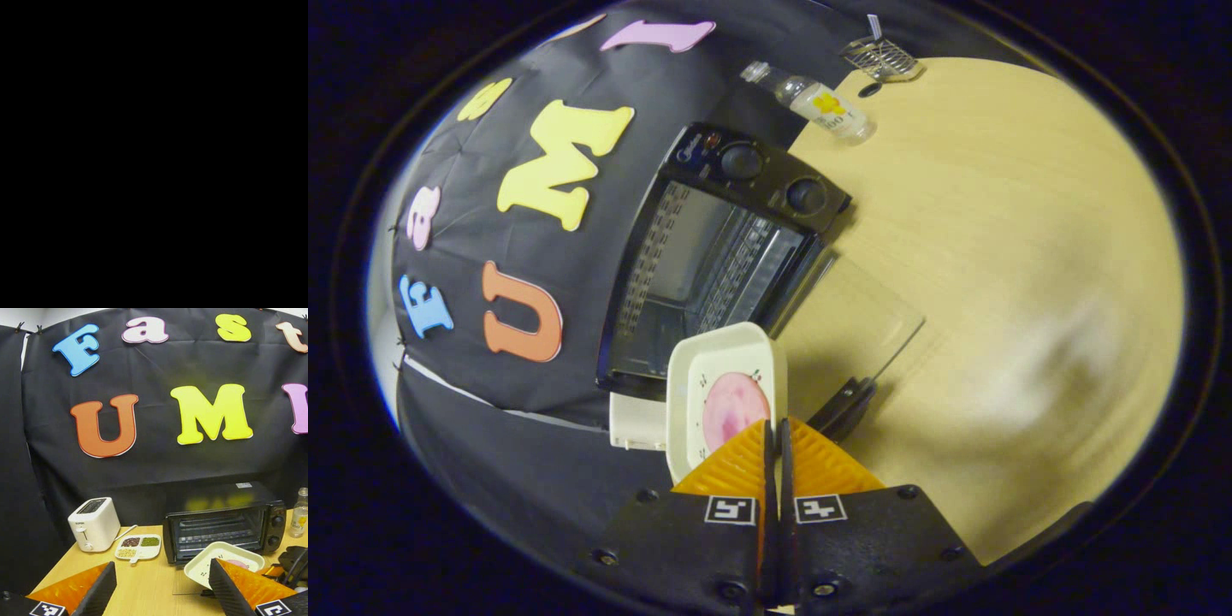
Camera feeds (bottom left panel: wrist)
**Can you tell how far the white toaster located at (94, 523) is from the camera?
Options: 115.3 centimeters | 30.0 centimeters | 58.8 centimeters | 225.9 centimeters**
58.8 centimeters

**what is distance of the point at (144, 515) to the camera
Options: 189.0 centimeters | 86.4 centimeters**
86.4 centimeters

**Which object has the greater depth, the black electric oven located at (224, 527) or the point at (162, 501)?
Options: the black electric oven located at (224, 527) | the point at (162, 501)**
the point at (162, 501)

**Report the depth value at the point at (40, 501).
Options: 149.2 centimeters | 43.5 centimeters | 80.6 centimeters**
80.6 centimeters

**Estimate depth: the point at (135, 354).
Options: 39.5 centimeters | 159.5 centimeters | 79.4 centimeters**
79.4 centimeters

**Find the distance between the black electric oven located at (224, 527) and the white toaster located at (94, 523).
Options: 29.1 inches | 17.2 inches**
17.2 inches

